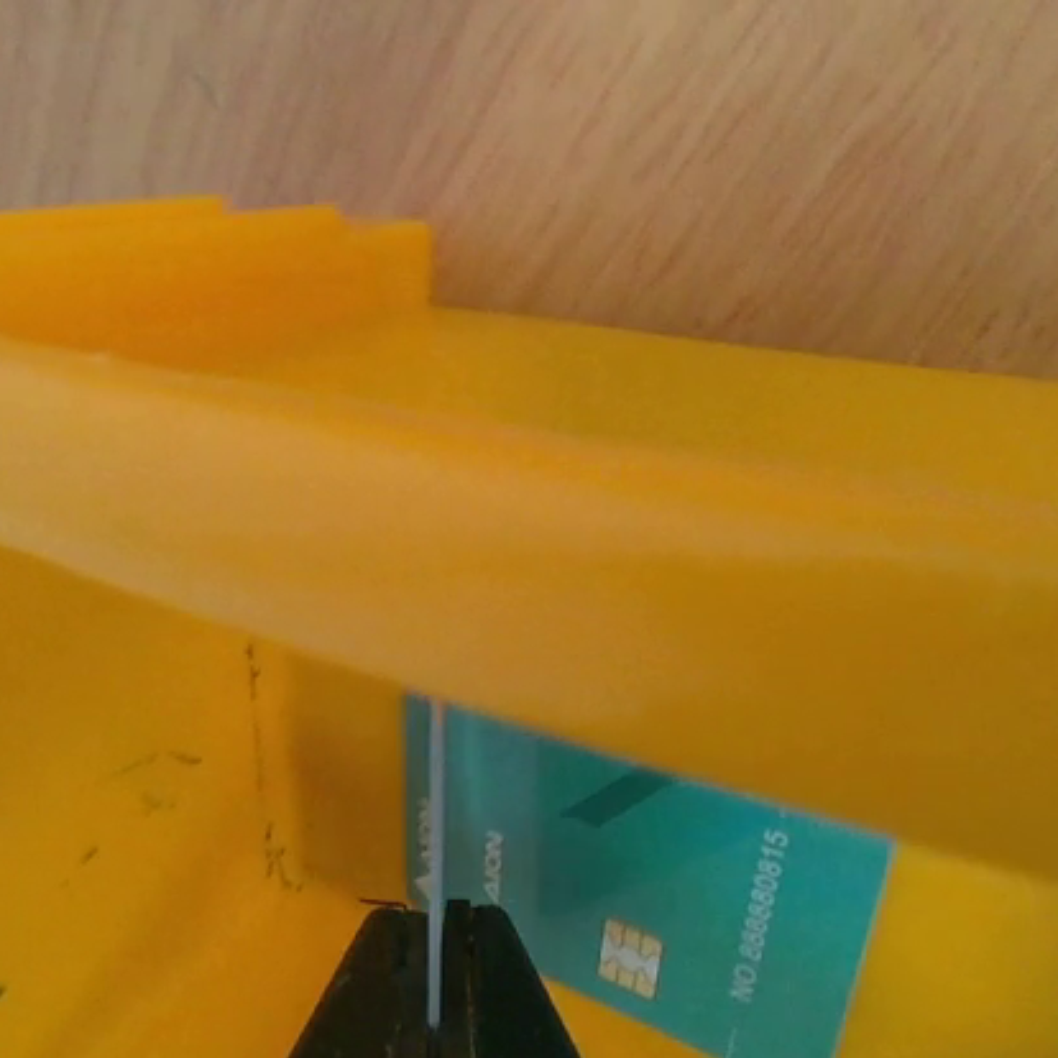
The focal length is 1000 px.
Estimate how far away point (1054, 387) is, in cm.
8.8
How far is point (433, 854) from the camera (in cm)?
14.4
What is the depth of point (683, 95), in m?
0.099
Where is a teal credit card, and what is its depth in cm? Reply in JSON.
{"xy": [696, 916], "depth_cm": 12.8}
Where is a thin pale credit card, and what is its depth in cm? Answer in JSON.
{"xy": [435, 783], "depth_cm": 14.1}
